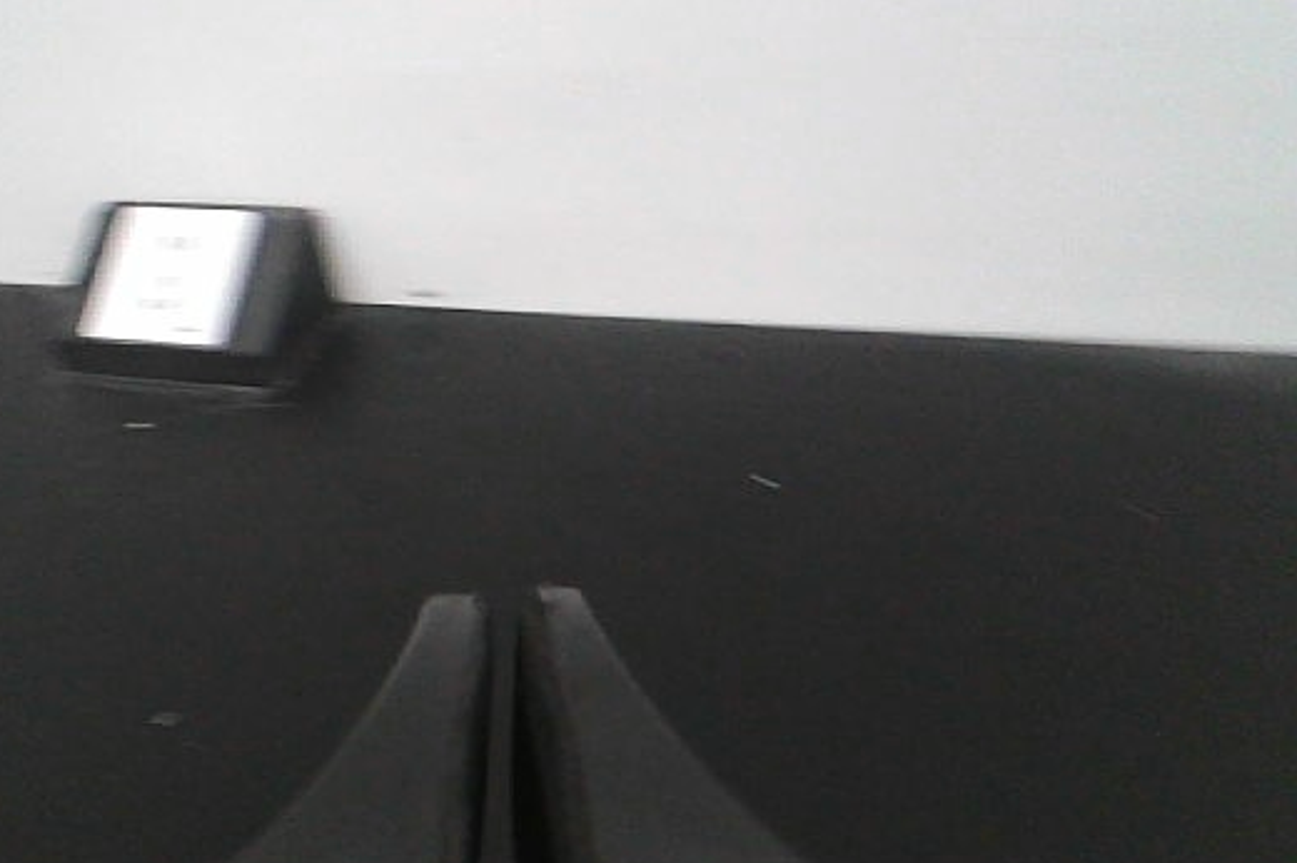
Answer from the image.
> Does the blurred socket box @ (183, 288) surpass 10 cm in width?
yes
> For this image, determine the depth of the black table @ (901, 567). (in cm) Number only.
53.8
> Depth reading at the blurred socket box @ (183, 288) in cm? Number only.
72.9
